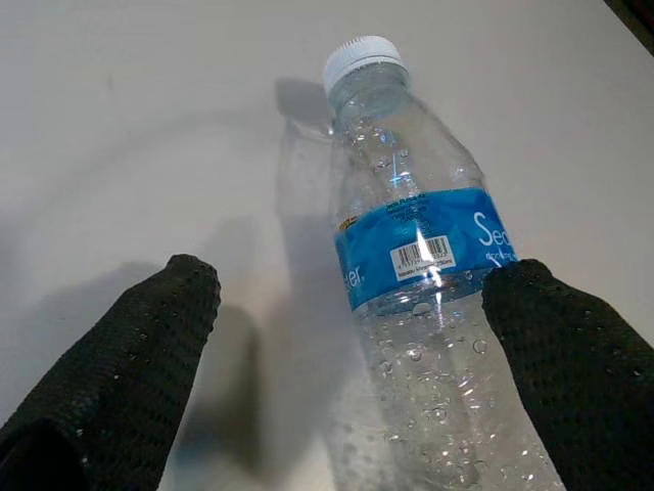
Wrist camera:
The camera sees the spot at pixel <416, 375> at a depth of 111 mm.
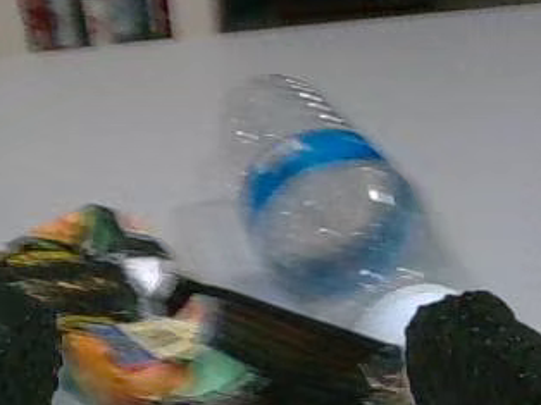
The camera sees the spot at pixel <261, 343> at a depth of 185 mm.
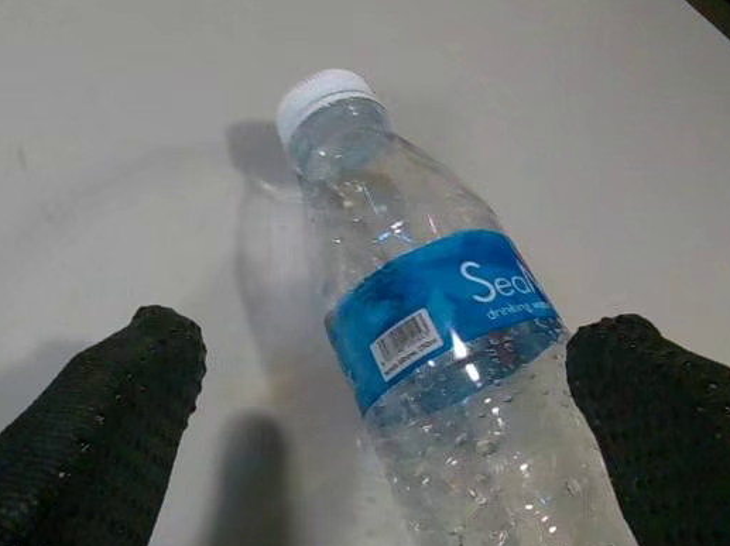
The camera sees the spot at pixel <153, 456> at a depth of 73 mm.
